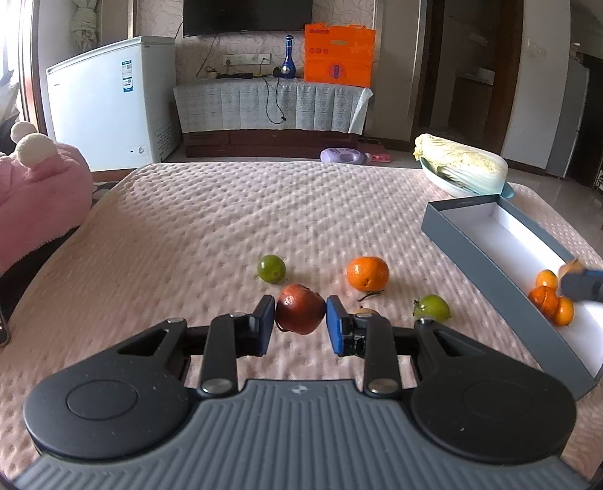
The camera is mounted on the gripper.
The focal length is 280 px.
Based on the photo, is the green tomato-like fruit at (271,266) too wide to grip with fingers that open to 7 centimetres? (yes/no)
no
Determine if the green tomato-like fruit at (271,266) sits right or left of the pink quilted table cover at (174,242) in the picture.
right
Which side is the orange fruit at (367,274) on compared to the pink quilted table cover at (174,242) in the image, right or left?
right
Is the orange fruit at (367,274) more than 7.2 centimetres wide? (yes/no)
no
